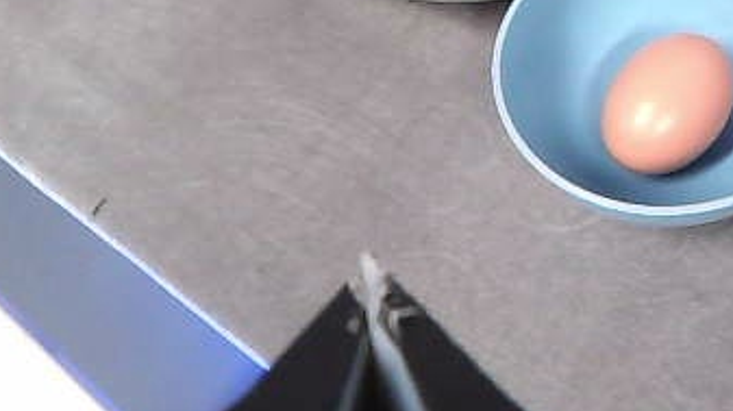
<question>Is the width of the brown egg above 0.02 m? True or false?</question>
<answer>true</answer>
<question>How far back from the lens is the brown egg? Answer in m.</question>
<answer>roughly 0.36 m</answer>
